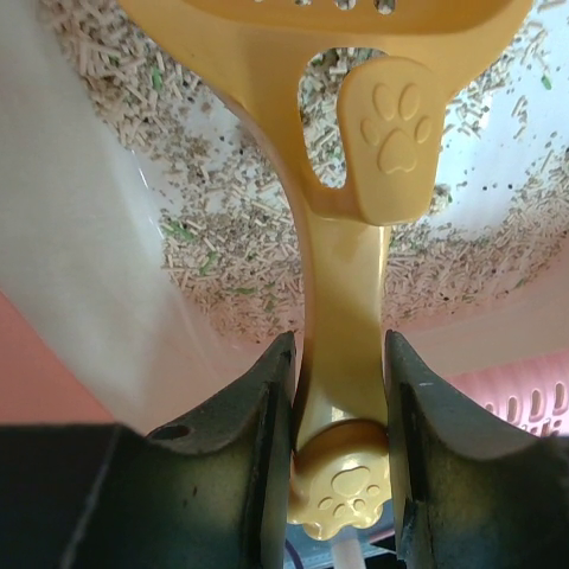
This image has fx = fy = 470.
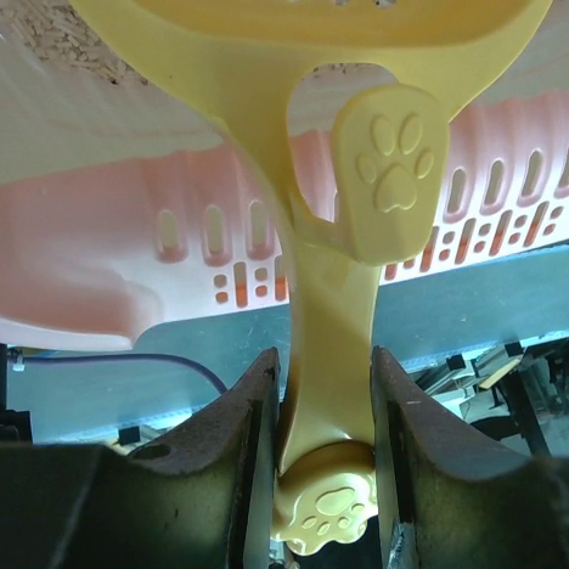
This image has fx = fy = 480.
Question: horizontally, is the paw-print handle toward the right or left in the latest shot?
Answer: Right.

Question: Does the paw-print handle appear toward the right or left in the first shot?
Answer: Right.

